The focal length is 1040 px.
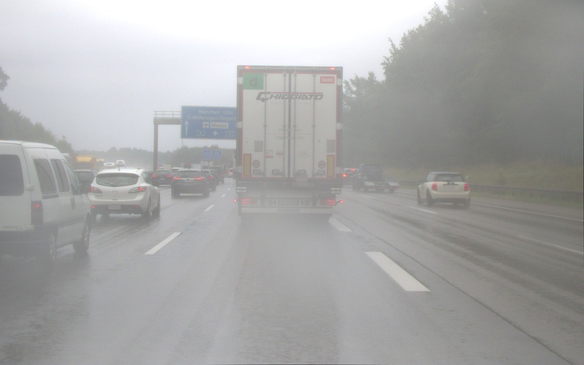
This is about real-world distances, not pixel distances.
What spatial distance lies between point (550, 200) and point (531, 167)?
1725cm

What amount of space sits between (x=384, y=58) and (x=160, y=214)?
25.4 ft

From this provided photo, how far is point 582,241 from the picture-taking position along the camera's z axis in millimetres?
21433

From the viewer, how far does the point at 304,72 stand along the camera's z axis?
2518 cm

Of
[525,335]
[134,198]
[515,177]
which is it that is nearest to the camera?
[525,335]

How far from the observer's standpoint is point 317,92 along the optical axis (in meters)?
25.4

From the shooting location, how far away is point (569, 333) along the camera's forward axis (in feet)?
31.9

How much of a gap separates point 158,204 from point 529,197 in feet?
106

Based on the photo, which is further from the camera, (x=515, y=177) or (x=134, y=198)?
(x=515, y=177)

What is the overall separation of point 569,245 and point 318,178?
6.98 m

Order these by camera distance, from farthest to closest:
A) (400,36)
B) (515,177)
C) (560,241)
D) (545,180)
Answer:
1. (515,177)
2. (545,180)
3. (400,36)
4. (560,241)

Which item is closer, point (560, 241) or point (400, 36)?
point (560, 241)

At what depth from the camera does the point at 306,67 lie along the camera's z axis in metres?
25.4

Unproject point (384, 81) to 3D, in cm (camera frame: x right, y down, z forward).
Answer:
(230, -234, 2534)

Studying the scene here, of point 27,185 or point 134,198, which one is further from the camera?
point 134,198

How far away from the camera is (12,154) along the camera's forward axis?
14.5 metres

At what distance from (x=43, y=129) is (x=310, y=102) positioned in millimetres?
11561

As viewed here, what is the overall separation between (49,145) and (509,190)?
5151cm

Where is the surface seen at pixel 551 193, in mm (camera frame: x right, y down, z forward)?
(13863, 789, 55210)

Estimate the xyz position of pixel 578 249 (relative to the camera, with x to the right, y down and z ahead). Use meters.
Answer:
(5.46, 1.33, 19.75)

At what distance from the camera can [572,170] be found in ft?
190

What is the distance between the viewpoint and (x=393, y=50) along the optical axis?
25032 millimetres

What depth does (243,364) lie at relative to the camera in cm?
2539
